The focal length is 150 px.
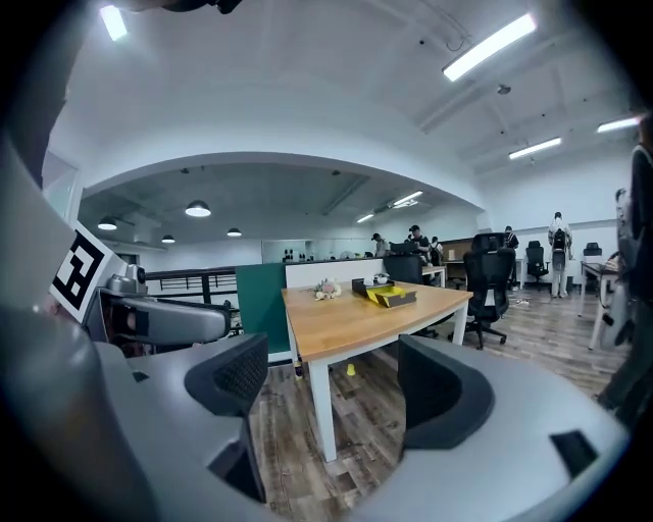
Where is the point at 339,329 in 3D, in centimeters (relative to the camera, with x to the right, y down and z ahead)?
(3.9, 24.2, 51.3)

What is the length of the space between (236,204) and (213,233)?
1.320 metres

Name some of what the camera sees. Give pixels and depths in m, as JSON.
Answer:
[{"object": "yellow box", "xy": [393, 297], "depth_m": 0.688}]

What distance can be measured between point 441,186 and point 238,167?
4.076 m

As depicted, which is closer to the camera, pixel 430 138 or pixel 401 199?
pixel 430 138

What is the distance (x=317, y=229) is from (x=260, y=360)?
582.7 centimetres

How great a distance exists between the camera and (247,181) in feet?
11.278

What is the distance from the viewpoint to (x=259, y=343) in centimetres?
7.5

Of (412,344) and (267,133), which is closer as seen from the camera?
(412,344)

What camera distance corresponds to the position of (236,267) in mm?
1237

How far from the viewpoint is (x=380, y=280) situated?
0.948m

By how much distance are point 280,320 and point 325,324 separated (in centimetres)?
92.6

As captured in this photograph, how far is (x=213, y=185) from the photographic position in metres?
3.148

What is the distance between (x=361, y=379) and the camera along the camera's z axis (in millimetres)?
1061

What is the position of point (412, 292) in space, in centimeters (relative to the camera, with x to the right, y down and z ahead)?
(42.9, 16.0, 72.1)

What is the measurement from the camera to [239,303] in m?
1.230

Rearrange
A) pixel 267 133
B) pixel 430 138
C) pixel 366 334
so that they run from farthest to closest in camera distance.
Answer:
pixel 430 138 > pixel 267 133 > pixel 366 334

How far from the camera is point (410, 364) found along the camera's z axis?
61 mm
